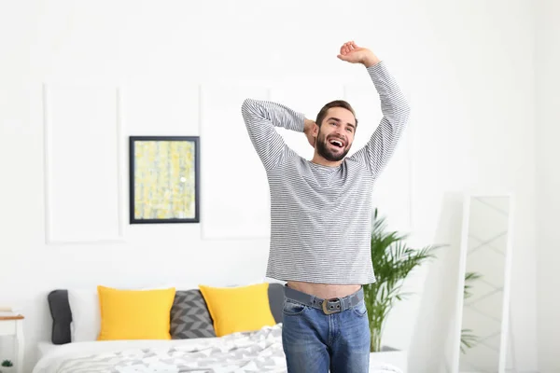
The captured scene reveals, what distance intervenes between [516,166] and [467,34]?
43.8 inches

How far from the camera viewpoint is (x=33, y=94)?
531 centimetres

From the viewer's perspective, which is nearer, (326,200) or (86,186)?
(326,200)

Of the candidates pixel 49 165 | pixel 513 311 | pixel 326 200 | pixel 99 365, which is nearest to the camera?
pixel 326 200

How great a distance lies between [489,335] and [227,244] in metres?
2.17

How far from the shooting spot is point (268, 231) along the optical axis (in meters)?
5.74

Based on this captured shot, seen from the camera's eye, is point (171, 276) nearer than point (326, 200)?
No

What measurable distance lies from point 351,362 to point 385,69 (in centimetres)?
105

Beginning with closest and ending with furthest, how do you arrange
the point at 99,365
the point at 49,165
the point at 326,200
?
1. the point at 326,200
2. the point at 99,365
3. the point at 49,165

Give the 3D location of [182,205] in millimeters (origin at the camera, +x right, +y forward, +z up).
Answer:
(-677, 5566, -133)

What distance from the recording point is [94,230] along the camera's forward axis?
539 cm

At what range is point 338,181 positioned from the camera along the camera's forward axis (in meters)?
2.76

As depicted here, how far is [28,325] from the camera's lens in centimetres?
523

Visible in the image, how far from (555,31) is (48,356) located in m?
4.35

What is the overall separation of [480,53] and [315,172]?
3.93m

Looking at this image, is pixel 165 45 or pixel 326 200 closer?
pixel 326 200

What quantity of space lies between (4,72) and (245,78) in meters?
1.63

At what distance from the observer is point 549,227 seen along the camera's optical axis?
621 cm

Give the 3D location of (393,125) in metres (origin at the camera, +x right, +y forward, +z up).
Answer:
(0.41, 2.93, 0.22)

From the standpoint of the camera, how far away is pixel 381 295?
587cm

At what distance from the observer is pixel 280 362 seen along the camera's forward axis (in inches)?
157

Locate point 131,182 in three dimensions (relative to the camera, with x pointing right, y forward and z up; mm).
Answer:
(-1014, 5461, 29)

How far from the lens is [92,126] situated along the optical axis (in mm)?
5402
